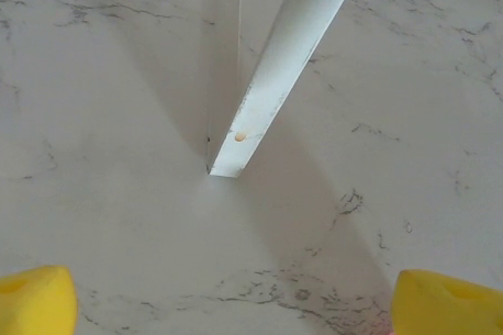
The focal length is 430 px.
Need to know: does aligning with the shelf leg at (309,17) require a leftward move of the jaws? no
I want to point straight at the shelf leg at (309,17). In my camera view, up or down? Up, in its own frame.
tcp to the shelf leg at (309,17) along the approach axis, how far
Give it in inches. Roughly 1.1 in.
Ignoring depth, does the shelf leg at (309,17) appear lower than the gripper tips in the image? No.
